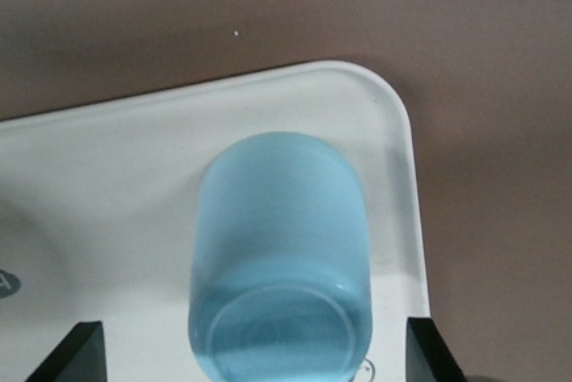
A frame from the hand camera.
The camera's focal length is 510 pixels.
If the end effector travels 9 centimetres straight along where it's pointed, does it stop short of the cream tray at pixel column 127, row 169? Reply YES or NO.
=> NO.
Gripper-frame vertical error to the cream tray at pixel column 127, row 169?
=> 4.2 centimetres up.
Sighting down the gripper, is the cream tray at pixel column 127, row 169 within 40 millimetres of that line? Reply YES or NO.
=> NO.
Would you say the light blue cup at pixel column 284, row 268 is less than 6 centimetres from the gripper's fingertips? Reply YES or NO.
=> YES.
